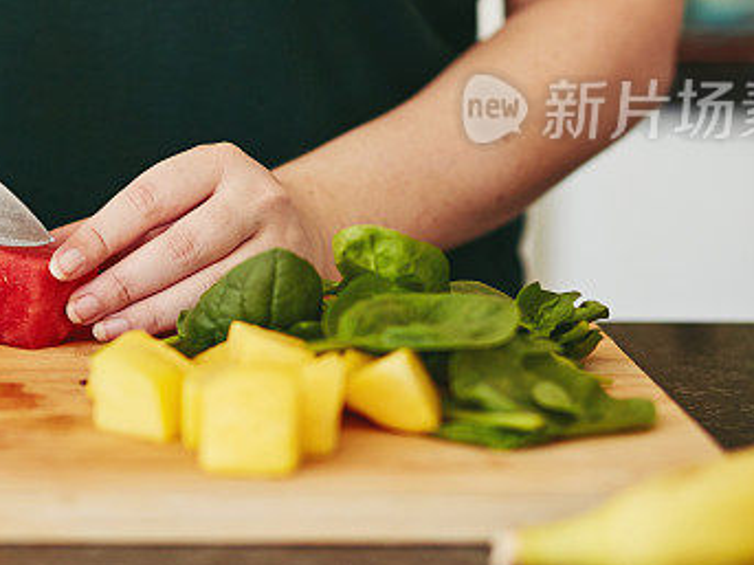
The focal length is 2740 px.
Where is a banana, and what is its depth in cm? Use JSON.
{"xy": [726, 515], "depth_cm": 93.8}
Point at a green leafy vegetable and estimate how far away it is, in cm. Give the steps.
Pixel: (530, 396)
Endpoints: (449, 390), (656, 412)
Span in the image = √((656 − 449)² + (412 − 390)²) = 208 px
Actual span ≈ 8.1 cm
Distance = focal length × actual span ÷ span in the image = 2740 × 8.1 ÷ 208 = 106.7 cm
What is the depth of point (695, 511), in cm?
93.9
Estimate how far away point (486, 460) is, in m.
1.045
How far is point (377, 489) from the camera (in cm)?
101.5
